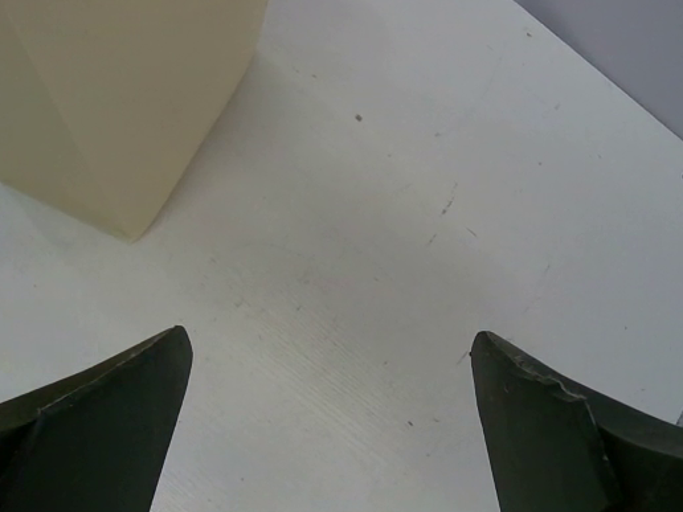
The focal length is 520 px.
Q1. Under 1 metre from the camera, the point at (421, 237)? (Y/N)
A1. Y.

Q2. Compared with the point at (452, 347), is the point at (93, 155) farther from the camera? (Y/N)
A2. N.

Q3. i need the depth for the point at (164, 306)
Use m. Leave out the unit.
A3. 0.401

